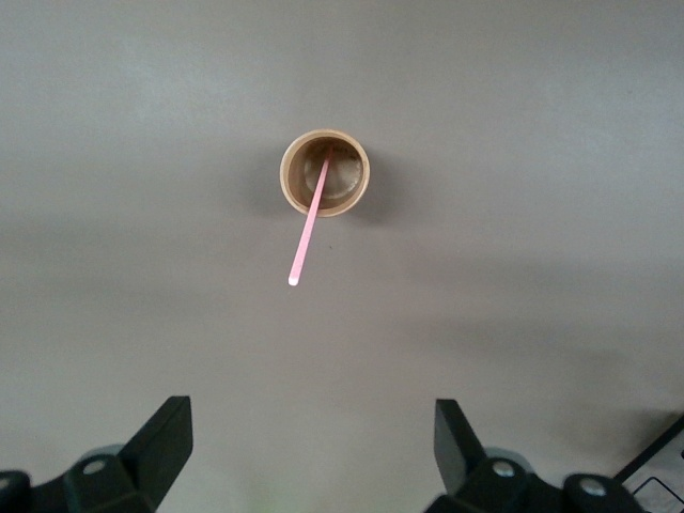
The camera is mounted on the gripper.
What is the distance between the camera and pixel <215, 252>?
A) 21.0 in B) 4.8 in C) 10.0 in
=> A
Along the viewing direction, how far away is pixel <560, 407>?
A) 36.7 in B) 13.3 in C) 22.1 in D) 61.0 in
=> C
Need depth of pixel <45, 190> from the camera.
A) 20.6 in B) 42.0 in
=> A
